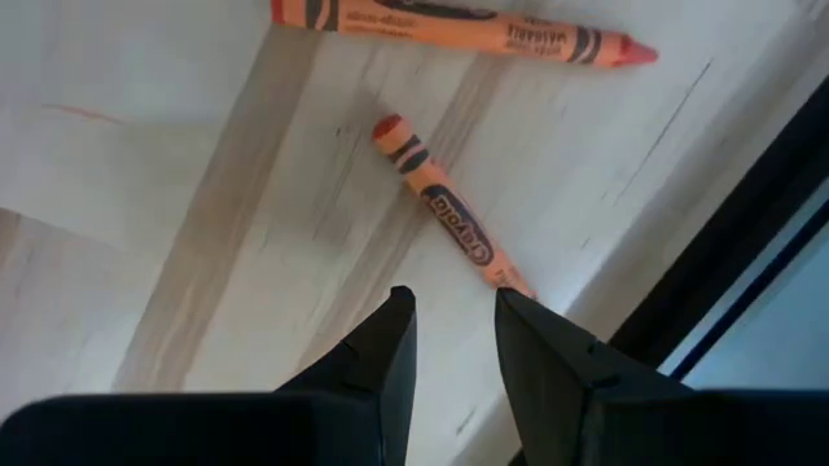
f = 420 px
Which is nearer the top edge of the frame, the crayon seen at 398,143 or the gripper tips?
The crayon seen at 398,143 is nearer the top of the frame than the gripper tips.
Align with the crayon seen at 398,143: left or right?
Pretty sure it's left.
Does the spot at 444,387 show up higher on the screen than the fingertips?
No.
